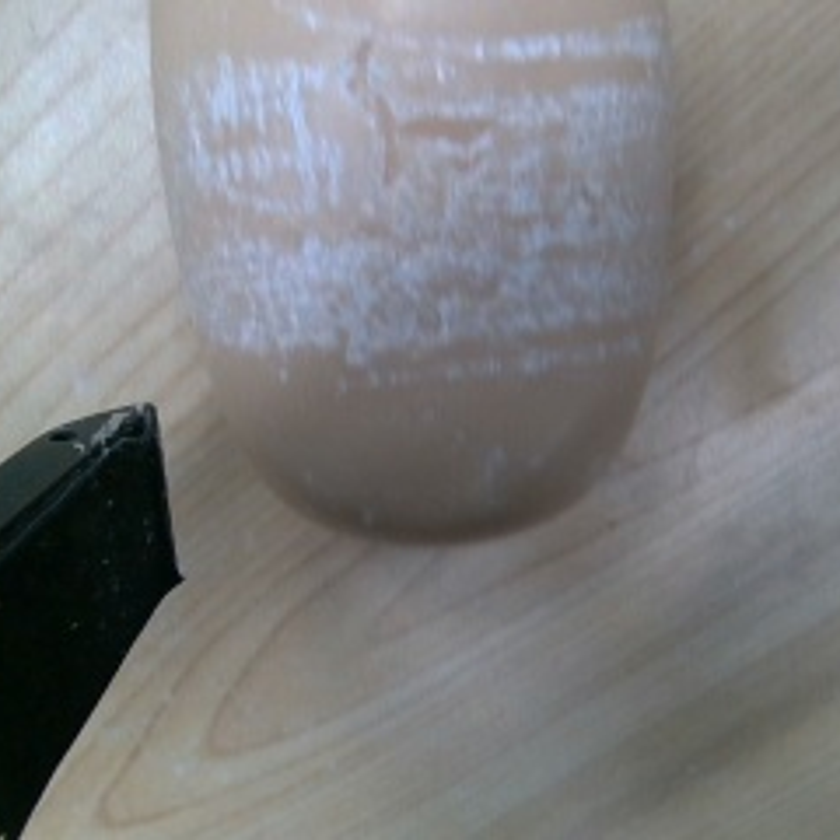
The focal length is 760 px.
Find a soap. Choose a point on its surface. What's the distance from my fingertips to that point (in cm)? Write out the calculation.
Where the fingertips would meet: at (530, 470), depth ~ 11.4 cm
Soap: at (418, 145), depth ~ 7.6 cm
Ahead = object depth - fingertip depth = 7.6 - 11.4 = -3.8 cm
Right of the fingertips ~ -1.4 cm
Down from the fingertips ~ -3.5 cm
Straight-line distance = sqrt(ahead**2 + right**2 + down**2) = sqrt((-3.8)**2 + (-1.4)**2 + (-3.5)**2) = 5.4 cm
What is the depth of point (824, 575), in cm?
12.6
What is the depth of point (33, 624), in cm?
6.6
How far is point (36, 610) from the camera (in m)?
0.067
